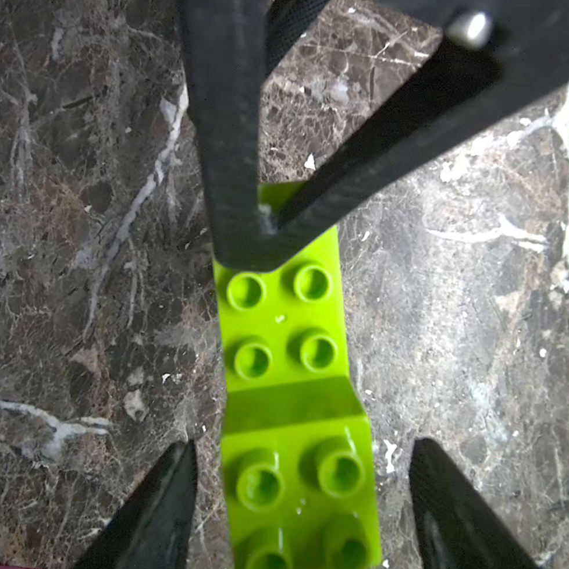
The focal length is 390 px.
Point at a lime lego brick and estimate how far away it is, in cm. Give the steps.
Location: (297, 432)
Endpoints: (224, 420), (359, 402)
Size in the image = √((359 - 224)² + (420 - 402)²) = 136 px
Real size ≈ 3.1 cm
Depth = focal length × real size / size in the image = 390 × 3.1 / 136 = 8.9 cm
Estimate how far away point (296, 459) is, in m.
0.084
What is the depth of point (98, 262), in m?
0.219
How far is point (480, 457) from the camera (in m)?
0.235
